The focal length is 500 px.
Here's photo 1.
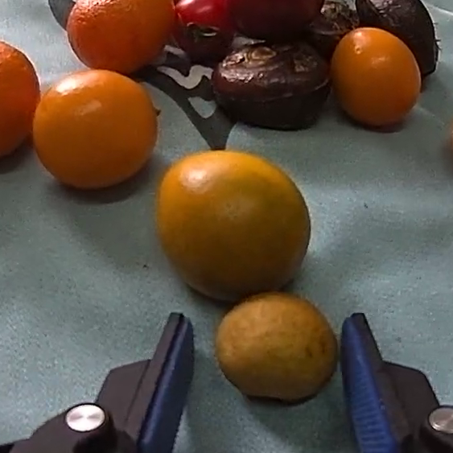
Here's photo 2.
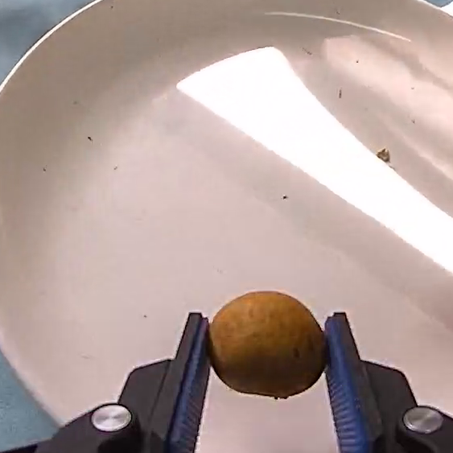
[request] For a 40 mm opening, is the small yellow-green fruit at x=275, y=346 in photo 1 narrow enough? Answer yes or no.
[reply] yes
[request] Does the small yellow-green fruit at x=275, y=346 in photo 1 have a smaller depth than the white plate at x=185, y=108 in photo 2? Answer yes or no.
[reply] yes
